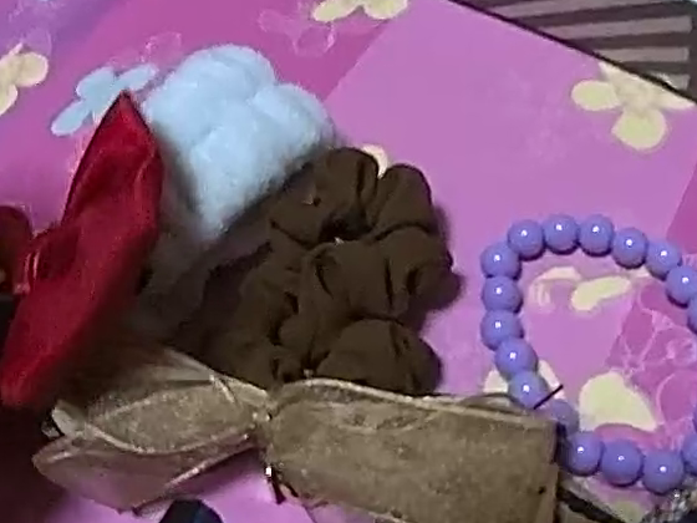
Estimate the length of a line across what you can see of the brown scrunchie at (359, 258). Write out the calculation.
Physical span ≈ 4.7 cm
Edge pixels: (256, 263), (447, 284)
Apparent span = √((447 - 256)² + (284 - 263)²) = 192 px
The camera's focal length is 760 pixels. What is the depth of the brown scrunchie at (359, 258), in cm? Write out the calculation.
Distance from the camera = focal length × physical span / apparent span = 760 × 4.7 / 192 = 18.6 cm
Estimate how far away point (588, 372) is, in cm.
17.7
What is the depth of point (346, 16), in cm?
25.7
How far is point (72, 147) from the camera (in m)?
0.25
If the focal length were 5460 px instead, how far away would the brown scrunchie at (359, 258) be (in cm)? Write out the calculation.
Distance from the camera = focal length × physical span / apparent span = 5460 × 4.7 / 192 = 133.7 cm
